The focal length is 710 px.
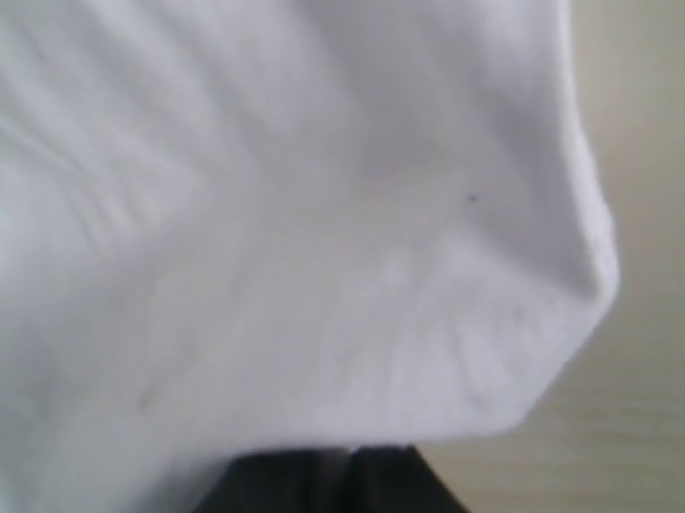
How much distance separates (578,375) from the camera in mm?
121

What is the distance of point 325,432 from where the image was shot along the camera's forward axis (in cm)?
10.3

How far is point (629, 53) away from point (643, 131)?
0.011 metres

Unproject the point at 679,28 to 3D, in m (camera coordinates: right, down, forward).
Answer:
(0.039, -0.026, 0.083)

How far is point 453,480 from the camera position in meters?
0.149

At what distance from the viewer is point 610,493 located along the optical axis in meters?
0.136

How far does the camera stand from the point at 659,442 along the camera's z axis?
124mm

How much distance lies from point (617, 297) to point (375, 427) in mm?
41

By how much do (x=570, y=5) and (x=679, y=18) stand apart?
0.012 metres

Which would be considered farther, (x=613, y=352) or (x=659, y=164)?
(x=613, y=352)

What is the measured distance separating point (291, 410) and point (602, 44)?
0.064 m

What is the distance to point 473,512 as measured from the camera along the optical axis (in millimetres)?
153

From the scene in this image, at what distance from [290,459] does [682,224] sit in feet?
0.199

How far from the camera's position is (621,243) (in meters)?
0.103

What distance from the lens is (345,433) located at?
102mm

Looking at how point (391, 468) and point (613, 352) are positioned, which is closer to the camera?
point (391, 468)

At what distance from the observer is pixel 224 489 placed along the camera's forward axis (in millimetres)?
83

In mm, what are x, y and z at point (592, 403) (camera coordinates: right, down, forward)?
(42, 25, 123)

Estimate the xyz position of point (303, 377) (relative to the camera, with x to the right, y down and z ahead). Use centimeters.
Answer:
(-0.7, 2.1, 12.2)

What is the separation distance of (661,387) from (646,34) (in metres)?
0.058
